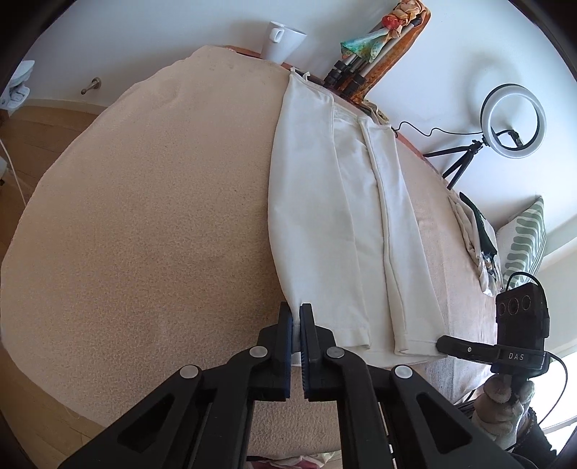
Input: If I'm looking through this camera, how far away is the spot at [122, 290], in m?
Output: 0.104 meters
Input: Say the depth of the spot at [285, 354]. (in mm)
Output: 79 millimeters
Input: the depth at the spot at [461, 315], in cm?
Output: 27.9 centimeters
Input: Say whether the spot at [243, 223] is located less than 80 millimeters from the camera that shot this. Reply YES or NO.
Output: NO
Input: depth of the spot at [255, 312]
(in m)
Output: 0.140 meters
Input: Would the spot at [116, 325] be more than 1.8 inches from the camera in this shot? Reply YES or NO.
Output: YES
